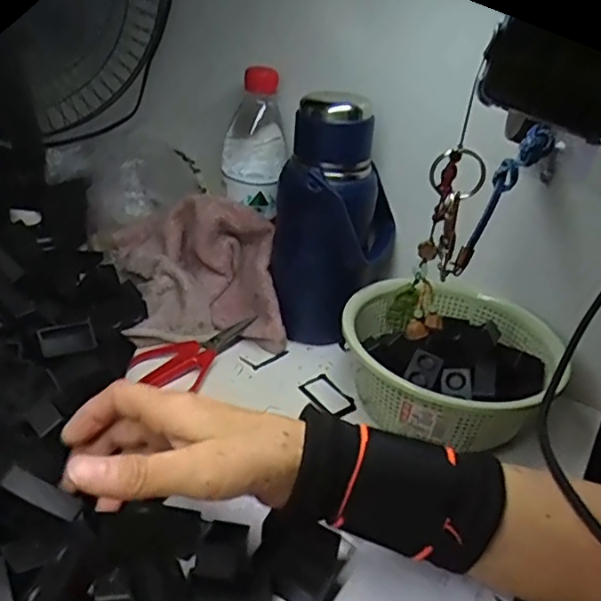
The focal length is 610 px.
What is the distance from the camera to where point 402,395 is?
0.45m

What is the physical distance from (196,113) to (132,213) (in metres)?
0.13

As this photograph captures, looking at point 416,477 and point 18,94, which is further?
point 18,94

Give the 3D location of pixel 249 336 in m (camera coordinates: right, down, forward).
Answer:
(-0.048, 0.034, 0.570)

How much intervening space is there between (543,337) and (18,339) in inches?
16.51

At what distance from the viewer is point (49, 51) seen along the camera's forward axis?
28.02 inches

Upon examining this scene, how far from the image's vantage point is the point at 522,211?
1.814 feet

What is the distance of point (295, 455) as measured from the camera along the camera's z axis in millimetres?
297

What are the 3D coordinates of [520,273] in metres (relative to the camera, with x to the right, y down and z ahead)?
(0.226, -0.028, 0.628)

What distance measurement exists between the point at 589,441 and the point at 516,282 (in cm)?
17.8

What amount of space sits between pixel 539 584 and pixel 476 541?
0.04m

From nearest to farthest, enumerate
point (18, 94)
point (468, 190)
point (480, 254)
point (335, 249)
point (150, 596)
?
point (150, 596) → point (468, 190) → point (335, 249) → point (480, 254) → point (18, 94)

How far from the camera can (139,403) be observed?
0.32 metres

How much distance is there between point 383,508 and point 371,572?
0.06 metres

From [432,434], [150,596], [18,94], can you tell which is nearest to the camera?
[150,596]

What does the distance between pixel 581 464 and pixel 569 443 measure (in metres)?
0.02

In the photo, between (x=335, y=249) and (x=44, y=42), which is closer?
(x=335, y=249)

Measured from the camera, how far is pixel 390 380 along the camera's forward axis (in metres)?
0.45

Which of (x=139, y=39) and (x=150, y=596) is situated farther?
(x=139, y=39)

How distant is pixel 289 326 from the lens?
0.59m

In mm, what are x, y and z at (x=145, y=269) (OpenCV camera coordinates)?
(-152, -30, 597)

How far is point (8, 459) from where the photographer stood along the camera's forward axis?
0.32 metres

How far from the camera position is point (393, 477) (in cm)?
31.0
